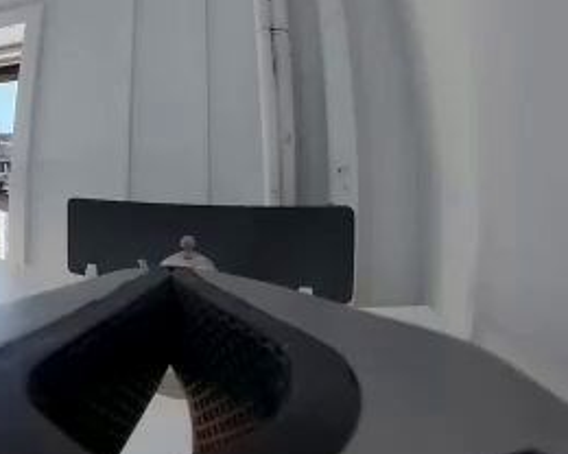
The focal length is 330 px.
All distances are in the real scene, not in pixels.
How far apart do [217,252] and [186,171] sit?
0.40 m

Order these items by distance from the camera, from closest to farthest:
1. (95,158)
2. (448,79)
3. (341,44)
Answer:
(448,79)
(341,44)
(95,158)

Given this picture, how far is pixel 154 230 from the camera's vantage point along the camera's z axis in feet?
2.83

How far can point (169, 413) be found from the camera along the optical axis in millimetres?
463

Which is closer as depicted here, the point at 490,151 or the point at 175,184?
the point at 490,151

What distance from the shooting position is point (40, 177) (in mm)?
1108

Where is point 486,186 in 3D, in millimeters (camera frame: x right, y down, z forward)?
(479, -67, 783)

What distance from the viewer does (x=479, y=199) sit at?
82.0 cm

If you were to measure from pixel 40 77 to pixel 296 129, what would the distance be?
1095 mm

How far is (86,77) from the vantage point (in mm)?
1044

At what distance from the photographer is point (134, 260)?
88.7 centimetres

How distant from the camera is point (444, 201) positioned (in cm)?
99.2

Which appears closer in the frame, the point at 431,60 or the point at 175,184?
the point at 431,60

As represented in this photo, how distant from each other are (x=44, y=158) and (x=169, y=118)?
0.57m

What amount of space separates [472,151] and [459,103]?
5.13 inches

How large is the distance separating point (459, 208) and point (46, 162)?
1434 millimetres

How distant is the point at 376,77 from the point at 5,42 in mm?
1777

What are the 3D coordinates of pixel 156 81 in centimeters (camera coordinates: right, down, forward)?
(-45.5, -51.5, 105.9)

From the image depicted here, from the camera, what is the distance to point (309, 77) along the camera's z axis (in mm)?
1064

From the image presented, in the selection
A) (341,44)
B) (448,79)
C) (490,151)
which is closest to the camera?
(490,151)

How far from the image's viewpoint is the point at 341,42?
3.222 ft

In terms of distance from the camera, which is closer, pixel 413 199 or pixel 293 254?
pixel 293 254

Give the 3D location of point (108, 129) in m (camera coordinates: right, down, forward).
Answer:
(-0.652, -0.337, 1.084)
